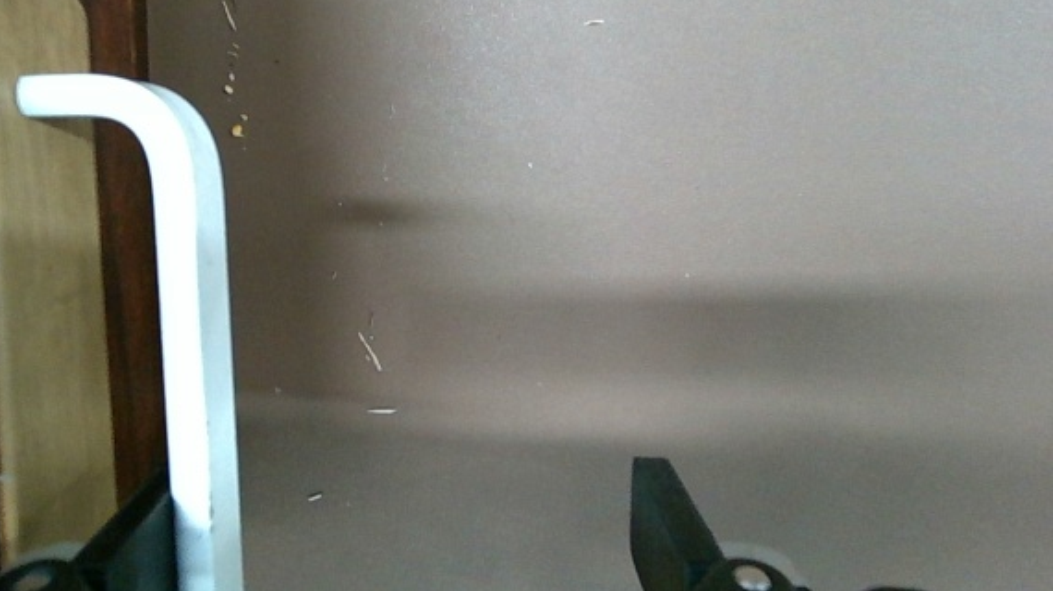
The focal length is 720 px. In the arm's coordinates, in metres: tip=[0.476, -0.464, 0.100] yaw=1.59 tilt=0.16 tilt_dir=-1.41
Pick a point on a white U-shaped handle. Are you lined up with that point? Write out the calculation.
White U-shaped handle: pixel (172, 132)
Going straight down, the gripper lands at: (487, 336)
Gap right in the image ≈ -0.034 m
Gap up in the image ≈ 0.080 m
Image right, in the arm's axes = (cos(yaw), sin(yaw)) = (cos(1.59), sin(1.59)) = (-0.019, 1.000)
Image up, in the arm's axes = (-sin(yaw), cos(yaw)) = (-1.000, -0.019)
Move = gap right × image right + gap up × image up = -0.034 × (-0.019, 1.000) + 0.080 × (-1.000, -0.019) = (-0.079, -0.036) m
New position = tip + move = (0.476, -0.464) + (-0.079, -0.036) = (0.397, -0.500) m
Length of the move = √((-0.079)² + (-0.036)²) = 0.087 m
Lined up (within 0.02 m)? 0.087 ≥ 0.02, so no
